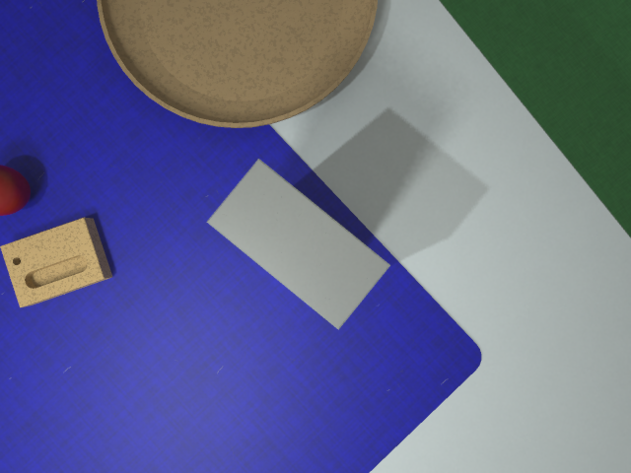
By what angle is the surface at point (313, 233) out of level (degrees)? 0 degrees
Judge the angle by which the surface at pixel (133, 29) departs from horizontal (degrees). 17 degrees
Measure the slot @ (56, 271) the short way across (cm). 1.5 cm
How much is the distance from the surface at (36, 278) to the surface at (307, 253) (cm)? 27.3 cm
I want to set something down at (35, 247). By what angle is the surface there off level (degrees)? 0 degrees
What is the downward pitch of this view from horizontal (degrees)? 88 degrees
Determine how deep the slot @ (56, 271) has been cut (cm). 0.8 cm
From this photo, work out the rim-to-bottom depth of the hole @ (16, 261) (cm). 0.7 cm
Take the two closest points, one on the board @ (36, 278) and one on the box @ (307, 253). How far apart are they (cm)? 13.0 cm
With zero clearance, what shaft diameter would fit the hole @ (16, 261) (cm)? 0.7 cm
